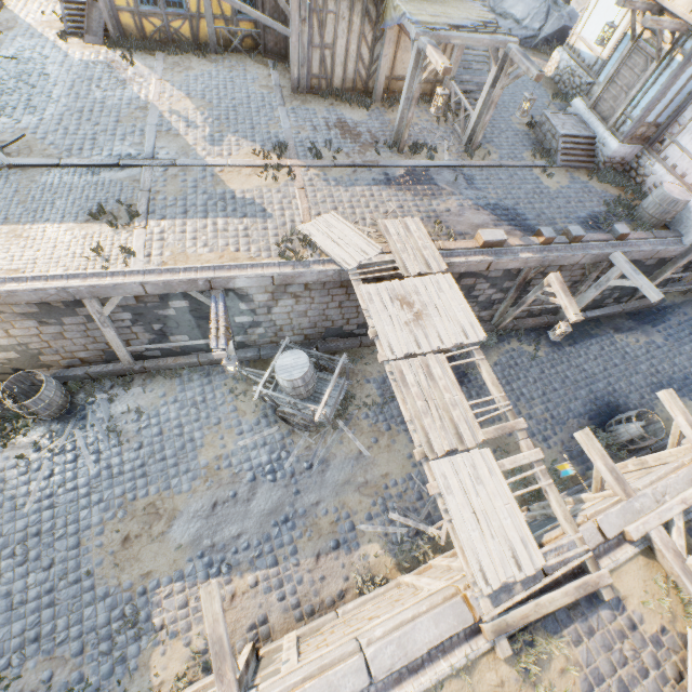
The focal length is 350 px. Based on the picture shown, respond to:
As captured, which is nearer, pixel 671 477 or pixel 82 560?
pixel 671 477

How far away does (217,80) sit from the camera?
494 inches

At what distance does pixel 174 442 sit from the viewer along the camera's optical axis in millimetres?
9203

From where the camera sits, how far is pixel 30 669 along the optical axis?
6.74 metres

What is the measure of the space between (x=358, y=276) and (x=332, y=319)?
2.19m

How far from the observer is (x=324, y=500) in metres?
8.98

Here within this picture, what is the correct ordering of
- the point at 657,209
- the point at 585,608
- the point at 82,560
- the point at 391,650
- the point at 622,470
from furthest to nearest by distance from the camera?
the point at 657,209 → the point at 622,470 → the point at 82,560 → the point at 585,608 → the point at 391,650

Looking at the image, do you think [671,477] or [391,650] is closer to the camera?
[391,650]

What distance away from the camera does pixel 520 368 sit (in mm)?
11922

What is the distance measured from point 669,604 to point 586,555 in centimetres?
162

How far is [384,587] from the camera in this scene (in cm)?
790

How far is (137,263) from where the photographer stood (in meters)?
7.95

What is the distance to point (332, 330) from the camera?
10695mm

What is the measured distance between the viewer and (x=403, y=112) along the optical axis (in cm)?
1109

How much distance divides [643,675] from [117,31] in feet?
73.0

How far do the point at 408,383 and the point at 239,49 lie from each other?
1525 centimetres

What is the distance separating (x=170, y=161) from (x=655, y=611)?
47.9 ft

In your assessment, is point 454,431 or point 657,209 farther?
point 657,209

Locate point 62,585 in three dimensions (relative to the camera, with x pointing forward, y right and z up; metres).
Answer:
(7.44, -6.10, -5.15)

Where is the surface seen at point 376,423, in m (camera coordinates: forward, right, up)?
(10.23, 0.91, -2.28)

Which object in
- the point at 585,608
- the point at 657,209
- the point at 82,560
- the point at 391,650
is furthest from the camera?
the point at 657,209

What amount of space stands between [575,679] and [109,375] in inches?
467

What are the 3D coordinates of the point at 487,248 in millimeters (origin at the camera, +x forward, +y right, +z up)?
(9719, 3963, 2749)
